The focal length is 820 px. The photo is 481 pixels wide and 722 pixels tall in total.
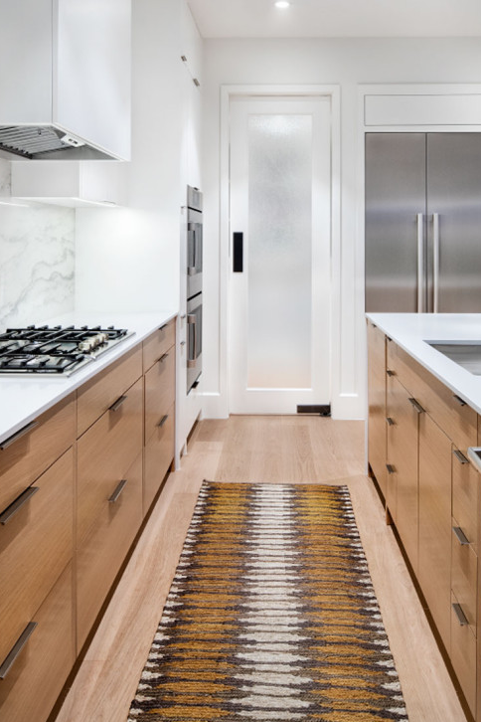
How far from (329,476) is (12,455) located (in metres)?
2.89

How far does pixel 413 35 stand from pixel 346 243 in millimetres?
1400

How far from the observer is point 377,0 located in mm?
4644

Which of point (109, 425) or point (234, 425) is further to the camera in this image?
point (234, 425)

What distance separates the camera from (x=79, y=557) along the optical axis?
7.05 ft

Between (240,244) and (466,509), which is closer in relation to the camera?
(466,509)

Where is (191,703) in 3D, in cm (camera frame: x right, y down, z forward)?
(-13, 88, 207)

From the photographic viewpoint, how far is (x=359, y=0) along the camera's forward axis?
4.66m

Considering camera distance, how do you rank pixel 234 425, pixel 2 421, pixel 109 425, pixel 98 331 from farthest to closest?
pixel 234 425 > pixel 98 331 > pixel 109 425 > pixel 2 421

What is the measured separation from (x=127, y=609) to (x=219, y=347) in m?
3.14

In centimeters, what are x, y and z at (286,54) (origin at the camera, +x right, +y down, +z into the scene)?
(31, -205, 554)

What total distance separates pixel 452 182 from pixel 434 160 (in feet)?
0.63

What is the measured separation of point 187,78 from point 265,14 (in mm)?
788

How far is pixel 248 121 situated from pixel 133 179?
5.38 ft

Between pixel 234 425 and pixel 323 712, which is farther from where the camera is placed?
pixel 234 425

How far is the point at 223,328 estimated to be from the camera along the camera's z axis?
5.67 metres

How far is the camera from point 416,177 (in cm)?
555

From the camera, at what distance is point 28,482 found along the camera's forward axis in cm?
166

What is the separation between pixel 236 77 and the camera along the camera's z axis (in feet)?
18.2

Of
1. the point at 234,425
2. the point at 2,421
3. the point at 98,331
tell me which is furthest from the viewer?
the point at 234,425

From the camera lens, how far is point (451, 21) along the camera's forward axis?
16.5ft

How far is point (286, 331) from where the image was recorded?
18.8 ft

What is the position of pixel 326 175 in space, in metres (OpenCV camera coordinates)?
(0.59, -1.27, 5.65)
